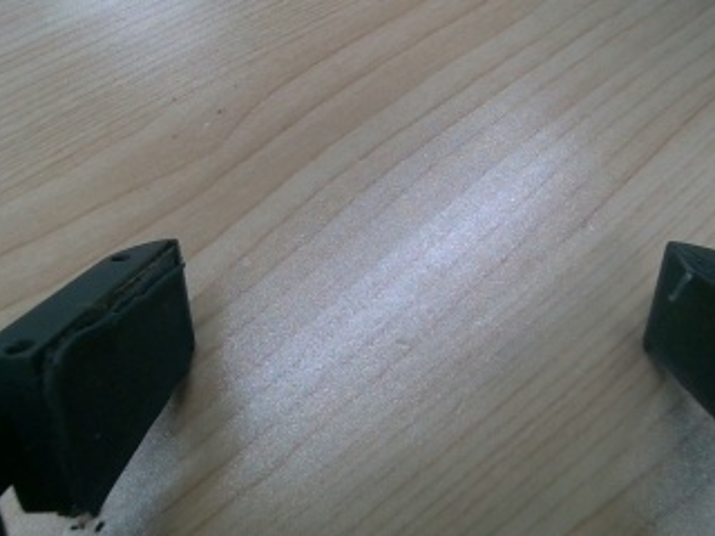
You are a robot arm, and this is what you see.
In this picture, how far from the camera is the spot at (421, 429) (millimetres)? 92 millimetres
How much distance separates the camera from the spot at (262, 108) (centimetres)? 12.3 centimetres
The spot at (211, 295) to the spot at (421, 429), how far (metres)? 0.051 metres
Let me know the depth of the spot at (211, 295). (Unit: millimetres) 104 millimetres
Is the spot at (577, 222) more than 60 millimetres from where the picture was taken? Yes
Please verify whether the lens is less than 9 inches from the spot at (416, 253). Yes
